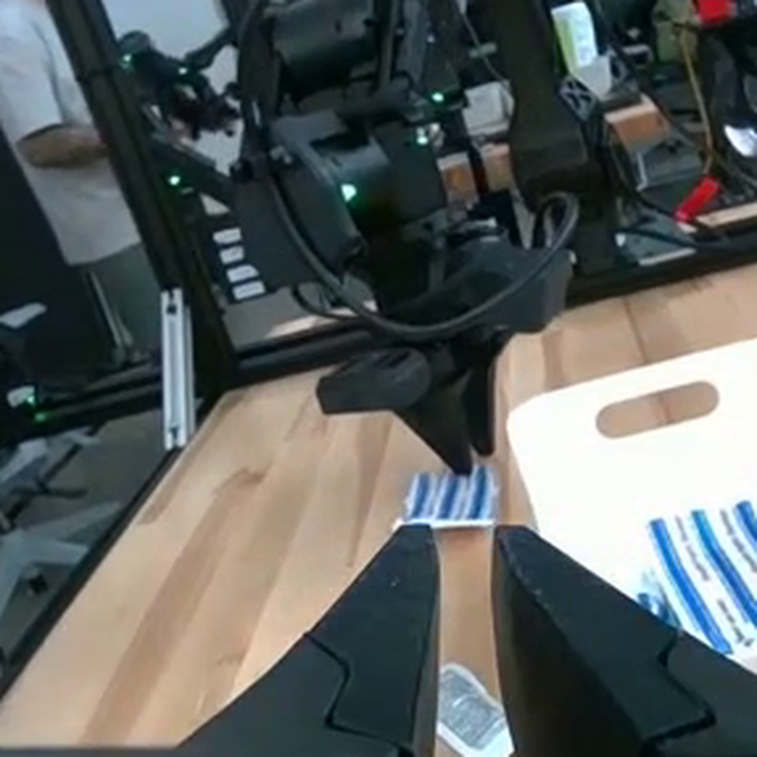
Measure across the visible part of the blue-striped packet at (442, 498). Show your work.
Real span ≈ 5.6 cm
Endpoints: (405, 501), (498, 495)
Apparent span = √((498 - 405)² + (501 - 495)²) = 93 px
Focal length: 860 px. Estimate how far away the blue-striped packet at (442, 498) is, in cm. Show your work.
Distance = focal length · real span / apparent span = 860 · 5.6 / 93 = 51.8 cm
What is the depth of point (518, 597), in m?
0.091
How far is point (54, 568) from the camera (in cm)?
241.2
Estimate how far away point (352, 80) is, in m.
0.435
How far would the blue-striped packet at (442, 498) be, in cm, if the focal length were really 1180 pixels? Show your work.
Distance = focal length · real span / apparent span = 1180 · 5.6 / 93 = 71.1 cm
